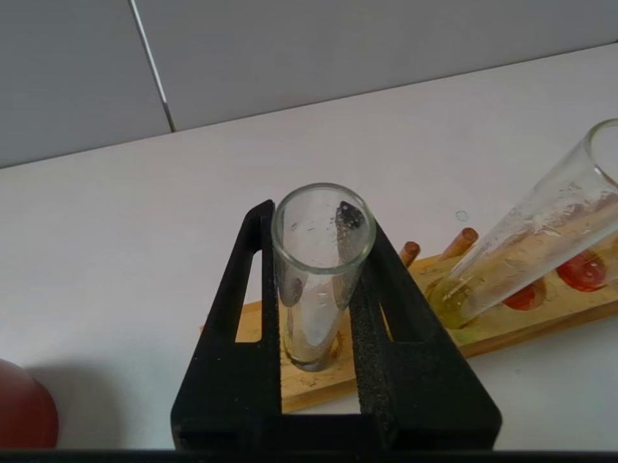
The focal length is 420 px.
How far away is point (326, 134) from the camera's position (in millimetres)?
333

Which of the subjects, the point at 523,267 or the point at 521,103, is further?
the point at 521,103

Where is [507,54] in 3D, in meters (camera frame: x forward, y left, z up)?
(0.371, -0.170, 0.152)

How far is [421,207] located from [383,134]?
0.070 metres

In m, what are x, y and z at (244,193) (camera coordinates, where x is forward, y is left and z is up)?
(0.302, 0.048, 0.028)

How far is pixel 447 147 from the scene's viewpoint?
1.097 feet

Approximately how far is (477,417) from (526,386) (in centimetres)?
21.7

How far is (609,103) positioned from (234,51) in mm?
313

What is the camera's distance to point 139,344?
24.7cm

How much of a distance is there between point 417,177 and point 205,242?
6.43 inches

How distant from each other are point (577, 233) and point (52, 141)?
0.325m

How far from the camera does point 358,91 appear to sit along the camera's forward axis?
13.83 inches

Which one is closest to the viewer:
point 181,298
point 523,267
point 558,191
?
point 558,191

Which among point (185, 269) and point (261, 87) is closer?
point (185, 269)

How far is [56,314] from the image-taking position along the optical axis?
25.1 centimetres

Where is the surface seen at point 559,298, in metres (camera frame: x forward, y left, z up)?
(0.184, -0.105, -0.028)

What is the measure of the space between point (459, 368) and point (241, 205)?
0.238 meters

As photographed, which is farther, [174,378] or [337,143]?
[337,143]

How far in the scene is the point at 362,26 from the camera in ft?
0.959

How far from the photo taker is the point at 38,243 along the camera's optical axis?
27.3 centimetres

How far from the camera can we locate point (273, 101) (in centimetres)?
33.0

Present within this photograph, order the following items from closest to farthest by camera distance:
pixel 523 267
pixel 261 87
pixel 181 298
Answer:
pixel 523 267
pixel 181 298
pixel 261 87

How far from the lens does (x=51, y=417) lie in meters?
0.210
